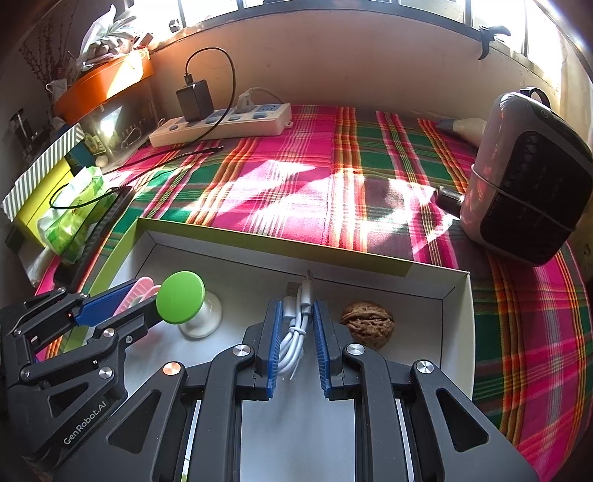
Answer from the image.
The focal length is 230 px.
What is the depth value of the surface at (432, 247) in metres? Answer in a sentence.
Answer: The image puts the surface at (432, 247) at a depth of 0.156 m.
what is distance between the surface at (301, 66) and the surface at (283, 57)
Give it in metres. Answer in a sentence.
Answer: distance from the surface at (301, 66) to the surface at (283, 57) is roughly 0.039 m
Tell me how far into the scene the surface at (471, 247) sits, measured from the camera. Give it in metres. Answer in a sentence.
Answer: The surface at (471, 247) lies at roughly 0.151 m from the camera.
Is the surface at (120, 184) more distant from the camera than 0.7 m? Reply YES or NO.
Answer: NO
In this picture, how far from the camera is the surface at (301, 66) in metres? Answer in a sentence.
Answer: The z-distance from the camera to the surface at (301, 66) is 0.315 m.
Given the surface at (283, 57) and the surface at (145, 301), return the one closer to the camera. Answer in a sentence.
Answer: Measured from the camera, the closer of the surface at (283, 57) and the surface at (145, 301) is the surface at (145, 301).
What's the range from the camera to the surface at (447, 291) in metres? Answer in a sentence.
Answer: The distance between the lens and the surface at (447, 291) is 0.117 m.
